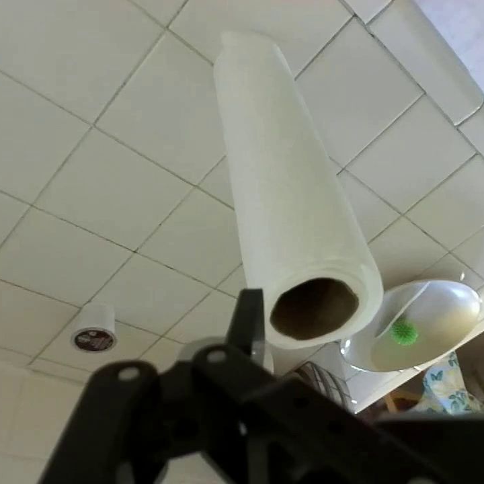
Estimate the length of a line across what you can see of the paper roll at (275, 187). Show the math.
Physical size: about 5.9 cm
Edge pixels: (235, 202), (334, 167)
Size in pixels = sqrt((334 - 235)^2 + (202 - 167)^2) = 105 px
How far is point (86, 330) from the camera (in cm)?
55.2
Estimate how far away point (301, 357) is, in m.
0.761
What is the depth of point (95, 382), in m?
0.105
